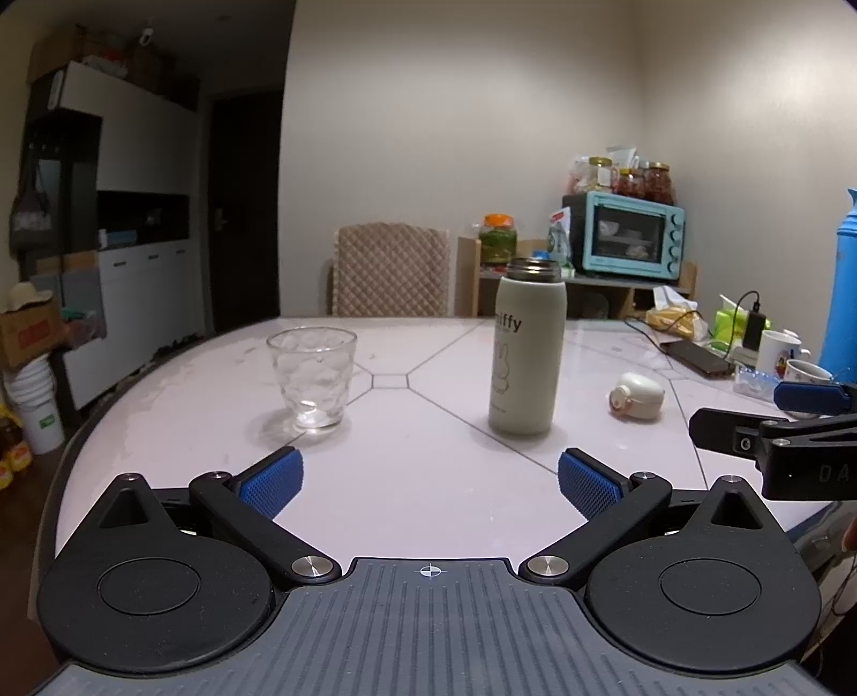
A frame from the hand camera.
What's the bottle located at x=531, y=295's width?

6.2 cm

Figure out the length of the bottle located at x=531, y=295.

16.3 cm

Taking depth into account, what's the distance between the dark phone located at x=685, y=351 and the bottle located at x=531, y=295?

46.5 cm

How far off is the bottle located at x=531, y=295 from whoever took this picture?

33.3 cm

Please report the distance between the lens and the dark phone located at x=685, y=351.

61.3 cm

